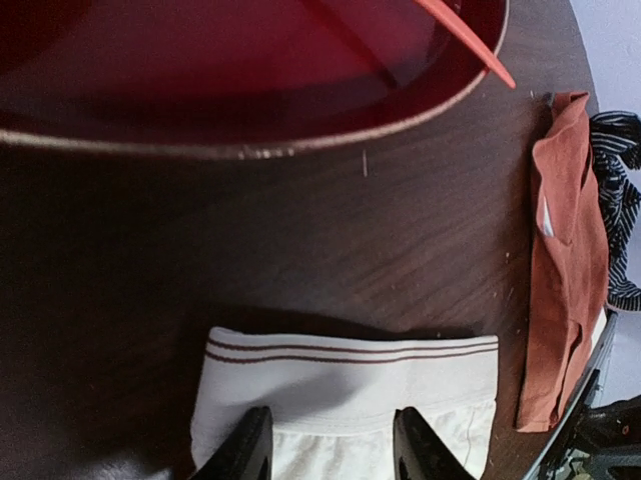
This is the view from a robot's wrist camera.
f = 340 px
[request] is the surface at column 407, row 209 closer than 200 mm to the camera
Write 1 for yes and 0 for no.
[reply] 1
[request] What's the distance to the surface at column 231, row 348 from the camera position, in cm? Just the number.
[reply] 8.8
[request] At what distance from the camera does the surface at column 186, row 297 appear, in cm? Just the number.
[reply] 8.6
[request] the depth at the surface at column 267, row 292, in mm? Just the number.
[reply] 99
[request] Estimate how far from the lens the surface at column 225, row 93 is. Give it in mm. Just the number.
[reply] 84
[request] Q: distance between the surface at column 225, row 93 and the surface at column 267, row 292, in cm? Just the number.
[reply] 5.9
